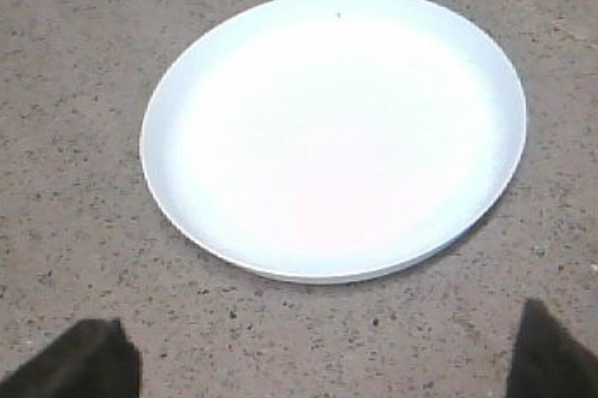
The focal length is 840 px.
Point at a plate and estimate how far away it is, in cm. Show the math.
Pixel: (334, 132)
Edge pixels: (141, 135), (524, 135)
Apparent size = 524 - 141 = 383 px
Physical size: about 18.2 cm
Distance = focal length * physical size / apparent size = 840 * 18.2 / 383 = 39.9 cm
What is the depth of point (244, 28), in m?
0.454
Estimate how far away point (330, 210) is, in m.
0.386
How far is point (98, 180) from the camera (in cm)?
41.8
